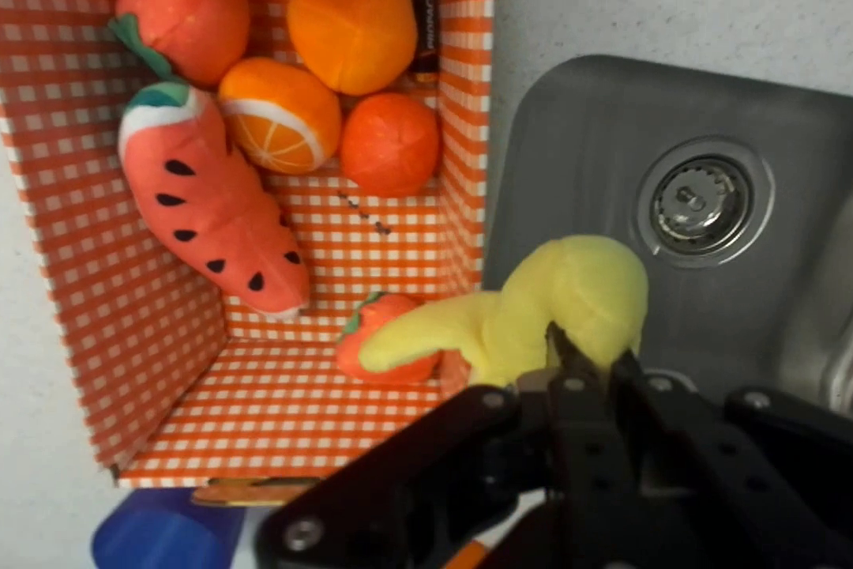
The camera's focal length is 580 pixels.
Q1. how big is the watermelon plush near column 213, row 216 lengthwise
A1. From one end to the other, the watermelon plush near column 213, row 216 is roughly 4.9 inches.

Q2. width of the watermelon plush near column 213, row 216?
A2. Width-wise, the watermelon plush near column 213, row 216 comes in at 2.1 inches.

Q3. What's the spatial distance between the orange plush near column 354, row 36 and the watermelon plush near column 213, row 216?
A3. As the crow flies, the orange plush near column 354, row 36 to the watermelon plush near column 213, row 216 is 4.1 inches.

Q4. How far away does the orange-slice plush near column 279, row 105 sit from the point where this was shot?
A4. The estimated depth of the orange-slice plush near column 279, row 105 from the camera is 10.1 inches.

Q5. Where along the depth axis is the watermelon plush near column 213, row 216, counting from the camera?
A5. Judging by eye, the watermelon plush near column 213, row 216 is 10.6 inches from the camera.

